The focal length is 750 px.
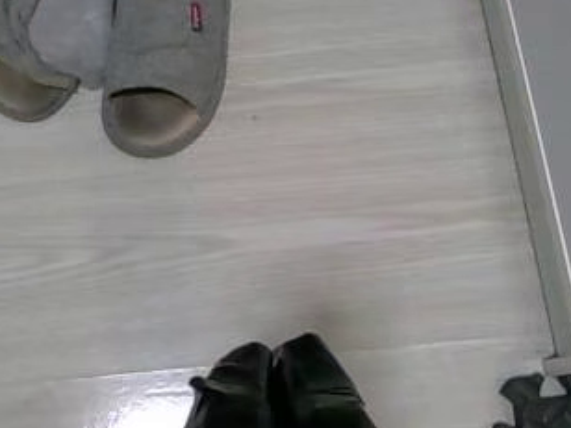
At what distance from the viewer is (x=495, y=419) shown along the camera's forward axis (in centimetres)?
66.9

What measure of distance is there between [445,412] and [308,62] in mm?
351

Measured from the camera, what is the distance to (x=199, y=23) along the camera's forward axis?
0.694 meters

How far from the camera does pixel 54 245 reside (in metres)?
0.689

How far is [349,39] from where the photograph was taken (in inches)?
29.93

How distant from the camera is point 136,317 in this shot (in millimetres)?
674

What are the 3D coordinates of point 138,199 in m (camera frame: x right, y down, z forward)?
(-0.140, -0.014, 0.705)

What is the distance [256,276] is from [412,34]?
11.08 inches

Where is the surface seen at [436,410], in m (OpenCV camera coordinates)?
(0.131, 0.173, 0.668)

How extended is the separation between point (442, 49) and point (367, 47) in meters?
0.070

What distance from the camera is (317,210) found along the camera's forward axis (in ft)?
2.341

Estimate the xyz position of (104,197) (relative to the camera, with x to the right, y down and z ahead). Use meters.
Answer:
(-0.172, -0.016, 0.704)

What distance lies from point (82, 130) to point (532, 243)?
0.431m

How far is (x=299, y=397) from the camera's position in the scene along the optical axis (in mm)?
83

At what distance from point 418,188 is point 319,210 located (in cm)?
9.3

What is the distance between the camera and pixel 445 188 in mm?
726

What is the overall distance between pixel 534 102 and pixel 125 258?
0.385 m

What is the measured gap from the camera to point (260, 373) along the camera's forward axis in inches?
3.48
